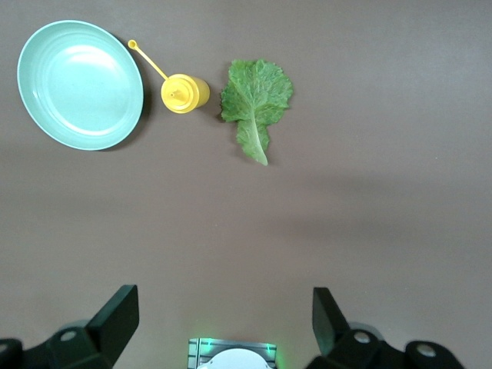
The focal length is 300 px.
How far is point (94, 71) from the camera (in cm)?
48.7
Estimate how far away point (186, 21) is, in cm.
47.0
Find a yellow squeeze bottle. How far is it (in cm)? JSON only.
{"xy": [185, 92], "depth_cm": 35.9}
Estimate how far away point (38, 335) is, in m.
0.66
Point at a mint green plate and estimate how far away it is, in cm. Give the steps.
Location: (80, 84)
Edge pixels: (47, 134), (113, 35)
Apparent span = √((113 − 47)² + (134 − 35)²) = 119 px
Actual span ≈ 19.9 cm
Distance from the camera = focal length × actual span / apparent span = 300 × 19.9 / 119 = 50.2 cm
